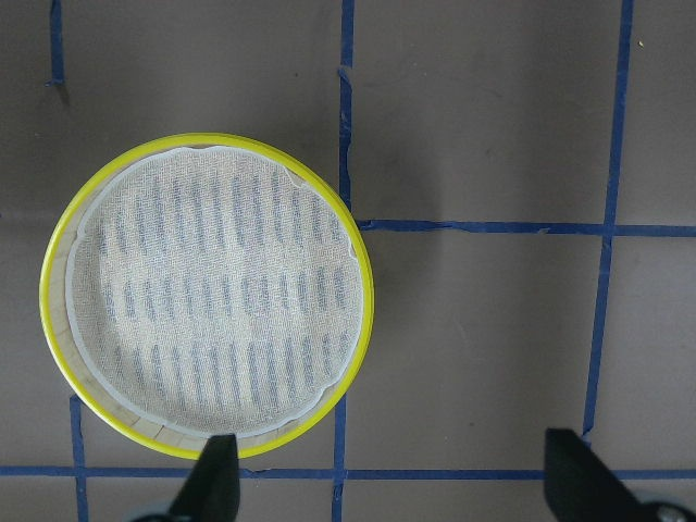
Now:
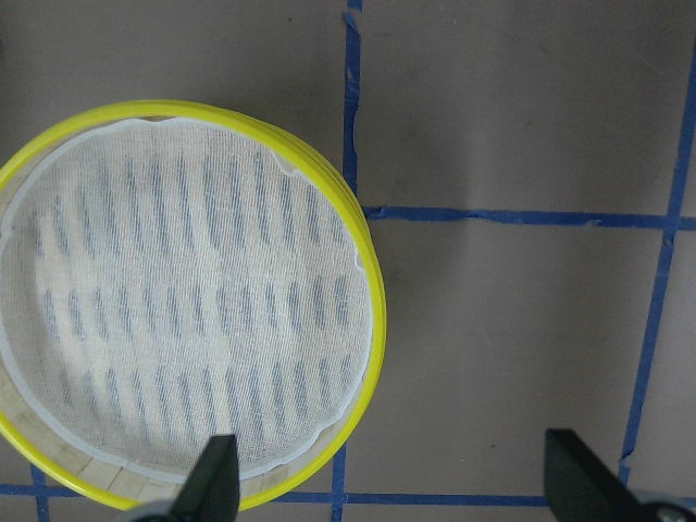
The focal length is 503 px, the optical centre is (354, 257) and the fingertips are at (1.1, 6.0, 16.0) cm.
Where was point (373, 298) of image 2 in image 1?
[364, 282]
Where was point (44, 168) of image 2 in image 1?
[112, 185]
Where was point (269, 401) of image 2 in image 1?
[282, 370]
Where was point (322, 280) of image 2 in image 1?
[324, 270]
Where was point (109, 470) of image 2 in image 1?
[153, 426]
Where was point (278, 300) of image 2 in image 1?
[290, 286]
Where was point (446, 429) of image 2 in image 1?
[431, 409]
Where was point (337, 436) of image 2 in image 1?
[337, 390]
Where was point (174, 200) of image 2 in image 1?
[210, 209]
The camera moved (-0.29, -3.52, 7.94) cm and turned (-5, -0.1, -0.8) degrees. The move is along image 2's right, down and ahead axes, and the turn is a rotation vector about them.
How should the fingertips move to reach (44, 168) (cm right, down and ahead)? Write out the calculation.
Match in image 1: (112, 185)
Lens distortion: small
With the camera's turn undone = (112, 185) rotated by (5, 0.1, 0.8) degrees = (110, 136)
Disparity in x = 110 - 44 = 66 px
Pixels from centre = 110 - 354 = -244 px
Depth = (focal length * move right - pixels from centre * move ahead) / disparity = (503 * (-0.29) - (-244) * 7.94) / 66 = (-145.87 - (-1937.36)) / 66 = 1791.49 / 66 = 27.1 cm
Right of the camera = (x - centre x) * depth / focal length = (44 - 354) * 27.1 / 503 = -16.7 cm
Down from the camera = (y - centre y) * depth / focal length = (168 - 257) * 27.1 / 503 = -4.8 cm
Offset = (right, down, depth) - fingertips = (-16.7, -4.8, 27.1) - (1.1, 6.0, 16.0) = (-17.8, -10.8, 11.1) cm
Between the fingers? no
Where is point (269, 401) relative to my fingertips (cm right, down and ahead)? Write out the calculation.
Match in image 1: (282, 370)
Lens distortion: small
With the camera's turn undone = (282, 370) rotated by (5, 0.1, 0.8) degrees = (283, 324)
Disparity in y = 324 - 401 = -77 px
Pixels from centre = 324 - 257 = 67 px
Depth = (focal length * move down - pixels from centre * move ahead) / disparity = (503 * (-3.52) - 67 * 7.94) / (-77) = (-1770.56 - 531.98) / (-77) = -2302.54 / (-77) = 29.9 cm
Right of the camera = (x - centre x) * depth / focal length = (269 - 354) * 29.9 / 503 = -5.1 cm
Down from the camera = (y - centre y) * depth / focal length = (401 - 257) * 29.9 / 503 = 8.6 cm
Offset = (right, down, depth) - fingertips = (-5.1, 8.6, 29.9) - (1.1, 6.0, 16.0) = (-6.2, 2.6, 13.9) cm
Between the fingers? no
